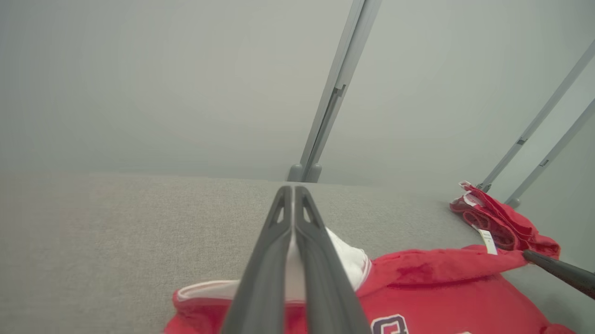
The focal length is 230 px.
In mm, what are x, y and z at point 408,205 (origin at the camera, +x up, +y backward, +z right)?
(-78, -427, 211)

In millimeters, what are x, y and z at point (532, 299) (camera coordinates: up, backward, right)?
(-188, -299, 328)

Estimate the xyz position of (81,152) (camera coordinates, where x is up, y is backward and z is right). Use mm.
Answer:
(26, -501, -479)

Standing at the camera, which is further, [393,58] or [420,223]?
[393,58]

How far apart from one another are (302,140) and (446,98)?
1.599 feet

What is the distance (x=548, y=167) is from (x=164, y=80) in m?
1.430

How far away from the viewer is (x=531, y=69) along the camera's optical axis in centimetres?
74.8

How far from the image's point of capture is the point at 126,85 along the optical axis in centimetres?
45.0

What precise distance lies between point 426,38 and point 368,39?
170 millimetres

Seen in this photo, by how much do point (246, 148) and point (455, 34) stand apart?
2.129 ft

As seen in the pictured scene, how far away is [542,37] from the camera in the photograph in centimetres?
67.6

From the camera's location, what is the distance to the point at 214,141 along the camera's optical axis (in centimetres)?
58.3

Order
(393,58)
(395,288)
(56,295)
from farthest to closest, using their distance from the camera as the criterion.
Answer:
(393,58) → (395,288) → (56,295)

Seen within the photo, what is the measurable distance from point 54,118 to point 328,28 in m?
0.600

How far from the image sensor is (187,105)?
51.2 centimetres

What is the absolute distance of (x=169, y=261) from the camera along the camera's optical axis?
0.216 metres

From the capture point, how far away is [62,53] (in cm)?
38.5

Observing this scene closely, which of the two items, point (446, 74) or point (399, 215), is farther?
point (446, 74)

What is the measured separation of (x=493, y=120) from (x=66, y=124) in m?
1.287

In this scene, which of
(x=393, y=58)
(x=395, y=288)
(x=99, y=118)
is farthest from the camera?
(x=393, y=58)

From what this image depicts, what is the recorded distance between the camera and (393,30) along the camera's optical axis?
0.557 metres

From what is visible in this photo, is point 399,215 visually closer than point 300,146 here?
Yes

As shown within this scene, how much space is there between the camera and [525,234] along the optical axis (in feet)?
1.173
